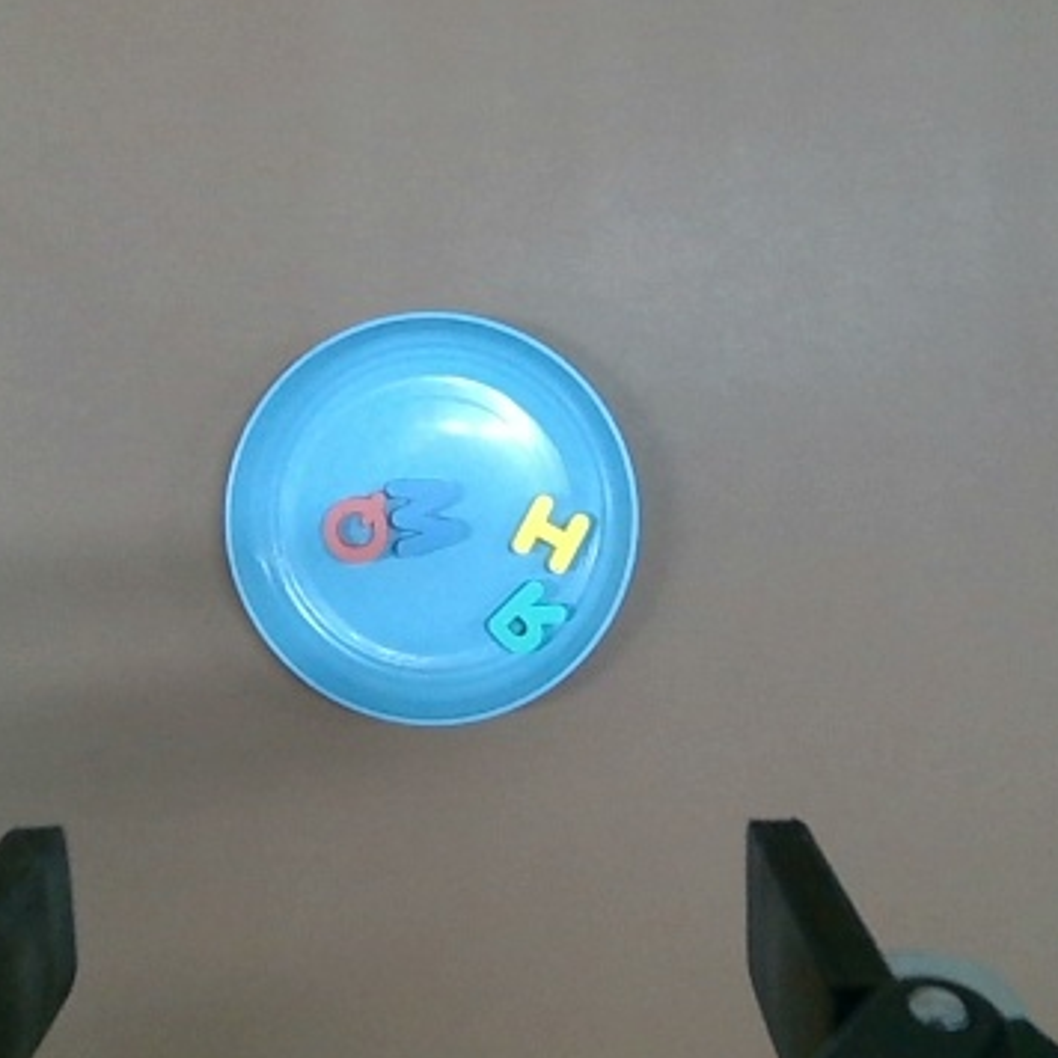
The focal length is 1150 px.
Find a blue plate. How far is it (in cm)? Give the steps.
Location: (432, 503)
Edge pixels: (227, 518), (637, 518)
Apparent size = 637 - 227 = 410 px
True size ≈ 19.7 cm
Distance from the camera = focal length · true size / apparent size = 1150 · 19.7 / 410 = 55.3 cm
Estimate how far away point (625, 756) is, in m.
0.57
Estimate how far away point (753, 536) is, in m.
0.57
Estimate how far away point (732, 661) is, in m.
0.57
